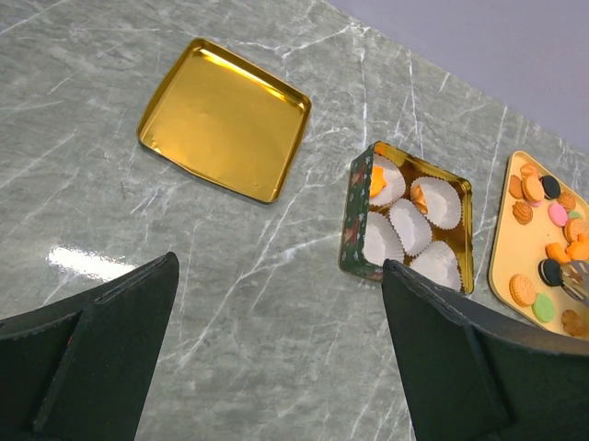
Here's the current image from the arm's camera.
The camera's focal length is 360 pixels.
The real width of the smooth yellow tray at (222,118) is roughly 18.2 centimetres.
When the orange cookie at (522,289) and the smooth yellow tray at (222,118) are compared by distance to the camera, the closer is the smooth yellow tray.
